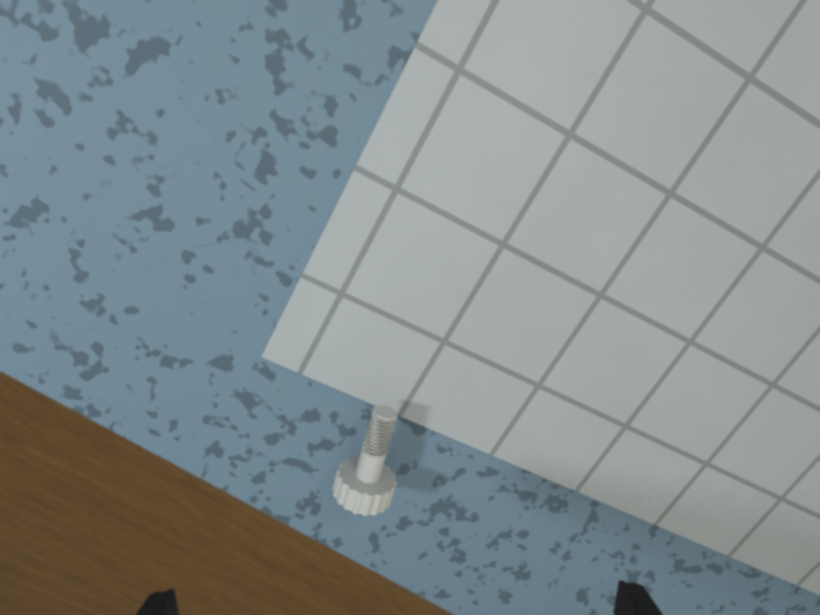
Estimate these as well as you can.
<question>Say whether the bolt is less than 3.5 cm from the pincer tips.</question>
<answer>No.</answer>
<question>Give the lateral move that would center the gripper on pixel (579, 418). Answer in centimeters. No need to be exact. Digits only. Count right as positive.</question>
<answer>+6</answer>
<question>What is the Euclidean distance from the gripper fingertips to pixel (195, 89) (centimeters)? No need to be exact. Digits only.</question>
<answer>13</answer>
